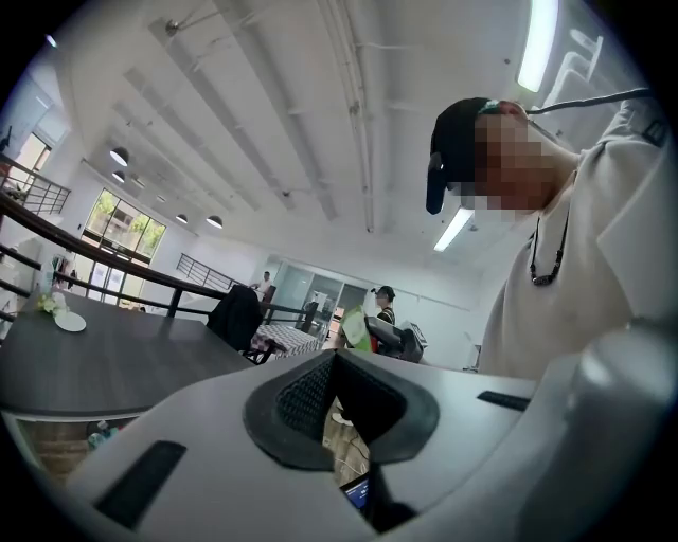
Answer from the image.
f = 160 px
Prompt: Is the camera more than 8.5 metres away from the surface at (323, 245)? (Y/N)
Response: N

Prompt: Identify the one closer to the camera: the surface at (385, 201) or the surface at (299, 142). Answer in a sentence.
Response: Of the surface at (385, 201) and the surface at (299, 142), the camera is closer to the surface at (299, 142).

Prompt: Is the surface at (266, 167) less than 5 metres from the camera? (Y/N)
Response: Y

Prompt: Are the camera and the surface at (421, 249) separated by more than 2 metres? (Y/N)
Response: Y

